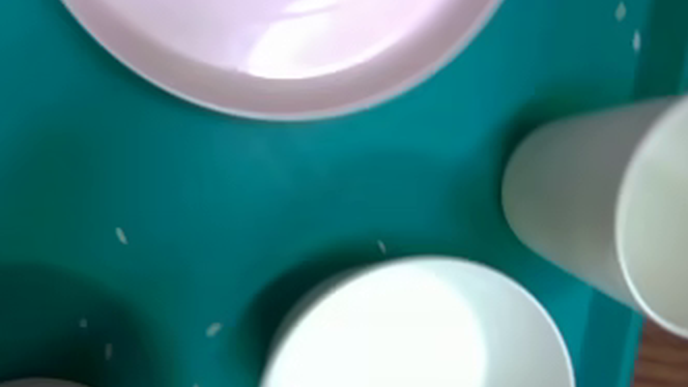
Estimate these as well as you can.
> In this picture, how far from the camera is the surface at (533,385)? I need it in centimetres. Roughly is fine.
Maybe 27 centimetres.
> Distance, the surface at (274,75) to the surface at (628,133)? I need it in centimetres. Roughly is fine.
Estimated: 12 centimetres.
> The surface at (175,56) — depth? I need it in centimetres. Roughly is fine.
Depth: 24 centimetres.
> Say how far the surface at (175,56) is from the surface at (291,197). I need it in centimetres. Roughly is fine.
Estimated: 7 centimetres.
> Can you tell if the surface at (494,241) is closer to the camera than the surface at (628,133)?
No
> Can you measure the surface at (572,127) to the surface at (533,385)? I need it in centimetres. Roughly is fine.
Somewhere around 10 centimetres.
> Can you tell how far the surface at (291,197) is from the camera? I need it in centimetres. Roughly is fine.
Depth: 27 centimetres.
